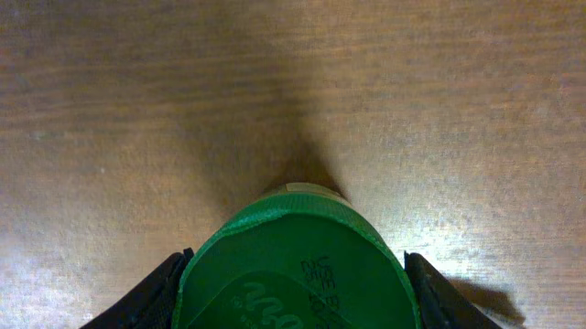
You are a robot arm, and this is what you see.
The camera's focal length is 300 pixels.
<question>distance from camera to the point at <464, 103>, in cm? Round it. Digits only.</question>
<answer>15</answer>
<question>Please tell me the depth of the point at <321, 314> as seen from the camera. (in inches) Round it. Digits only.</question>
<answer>3</answer>
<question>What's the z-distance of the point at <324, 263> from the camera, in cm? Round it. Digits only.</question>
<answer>7</answer>
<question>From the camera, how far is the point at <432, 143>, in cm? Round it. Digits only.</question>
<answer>15</answer>
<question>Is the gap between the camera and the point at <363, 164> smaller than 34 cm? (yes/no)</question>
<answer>Yes.</answer>
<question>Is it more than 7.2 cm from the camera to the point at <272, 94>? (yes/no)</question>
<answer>Yes.</answer>
